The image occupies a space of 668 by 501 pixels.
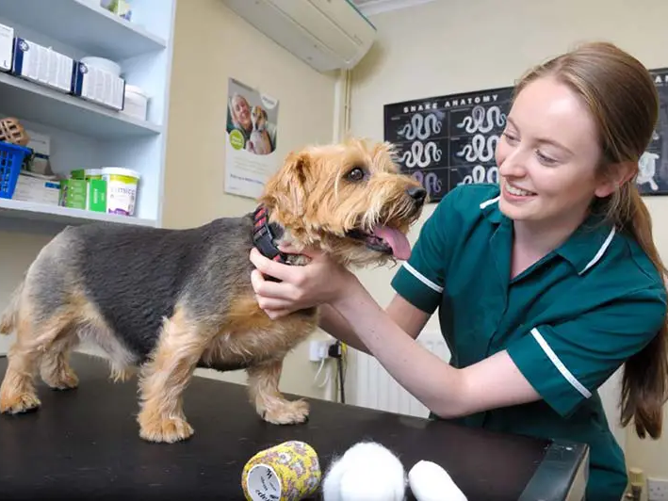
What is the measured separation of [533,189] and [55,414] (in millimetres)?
1000

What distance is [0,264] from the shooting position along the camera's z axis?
4.76ft

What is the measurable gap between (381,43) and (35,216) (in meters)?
2.22

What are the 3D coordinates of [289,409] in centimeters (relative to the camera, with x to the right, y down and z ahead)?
(-9, 31, 100)

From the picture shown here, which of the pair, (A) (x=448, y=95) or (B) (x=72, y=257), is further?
(A) (x=448, y=95)

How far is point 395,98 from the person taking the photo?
2902mm

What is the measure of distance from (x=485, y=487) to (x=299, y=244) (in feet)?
1.58

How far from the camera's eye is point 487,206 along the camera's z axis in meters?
1.27

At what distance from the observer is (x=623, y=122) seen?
3.22 ft

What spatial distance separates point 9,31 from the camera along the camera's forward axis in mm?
1140

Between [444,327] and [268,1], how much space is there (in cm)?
160

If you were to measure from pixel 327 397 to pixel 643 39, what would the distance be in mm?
2359

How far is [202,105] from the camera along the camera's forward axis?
2.12 metres

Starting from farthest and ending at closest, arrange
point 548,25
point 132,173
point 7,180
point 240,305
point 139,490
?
point 548,25, point 132,173, point 7,180, point 240,305, point 139,490

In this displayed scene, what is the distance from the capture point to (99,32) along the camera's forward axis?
148 cm

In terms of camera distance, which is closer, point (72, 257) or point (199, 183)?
point (72, 257)

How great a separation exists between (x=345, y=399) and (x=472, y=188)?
1855 millimetres

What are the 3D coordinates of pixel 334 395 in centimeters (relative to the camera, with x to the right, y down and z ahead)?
(1, 81, 287)

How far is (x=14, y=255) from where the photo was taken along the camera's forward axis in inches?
58.5

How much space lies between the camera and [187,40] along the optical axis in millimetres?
2029

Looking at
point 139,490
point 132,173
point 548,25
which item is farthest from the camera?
point 548,25

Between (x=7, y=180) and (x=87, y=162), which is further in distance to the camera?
(x=87, y=162)

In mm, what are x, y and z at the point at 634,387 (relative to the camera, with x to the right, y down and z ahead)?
(703, 320, 1185)
